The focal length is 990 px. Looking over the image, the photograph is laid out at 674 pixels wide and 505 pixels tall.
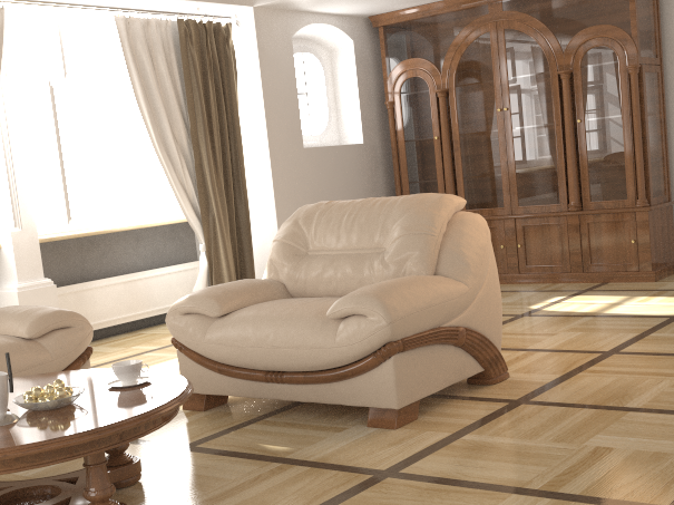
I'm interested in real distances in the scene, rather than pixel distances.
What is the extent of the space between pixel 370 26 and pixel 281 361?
499 centimetres

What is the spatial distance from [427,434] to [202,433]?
101cm

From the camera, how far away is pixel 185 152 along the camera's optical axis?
7.06 m

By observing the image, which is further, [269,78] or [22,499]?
[269,78]

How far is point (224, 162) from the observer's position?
728 centimetres

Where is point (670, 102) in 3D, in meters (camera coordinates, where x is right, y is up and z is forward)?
(2.55, 1.15, 7.59)

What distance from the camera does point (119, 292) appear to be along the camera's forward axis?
7300mm

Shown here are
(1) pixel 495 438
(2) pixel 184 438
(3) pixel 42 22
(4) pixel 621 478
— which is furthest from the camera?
(3) pixel 42 22

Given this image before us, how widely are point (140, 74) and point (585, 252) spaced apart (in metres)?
3.52

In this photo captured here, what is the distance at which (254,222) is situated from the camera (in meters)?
7.66

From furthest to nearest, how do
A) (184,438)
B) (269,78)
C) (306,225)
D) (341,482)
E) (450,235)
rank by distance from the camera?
(269,78)
(306,225)
(450,235)
(184,438)
(341,482)

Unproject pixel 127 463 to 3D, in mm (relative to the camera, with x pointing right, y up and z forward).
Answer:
(-756, -761, 3548)

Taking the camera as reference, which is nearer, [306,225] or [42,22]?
[306,225]

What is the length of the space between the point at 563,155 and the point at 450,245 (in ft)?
11.2

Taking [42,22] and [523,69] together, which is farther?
[523,69]

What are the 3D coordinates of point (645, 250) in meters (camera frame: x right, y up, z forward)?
(2.26, 0.02, 7.22)

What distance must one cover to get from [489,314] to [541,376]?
1.29 ft

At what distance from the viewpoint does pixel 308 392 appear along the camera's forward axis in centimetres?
421

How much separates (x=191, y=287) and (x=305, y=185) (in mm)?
1219

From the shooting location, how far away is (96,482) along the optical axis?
300cm

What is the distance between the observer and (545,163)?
768cm

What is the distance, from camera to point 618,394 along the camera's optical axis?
4120mm

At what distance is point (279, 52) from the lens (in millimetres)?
7600
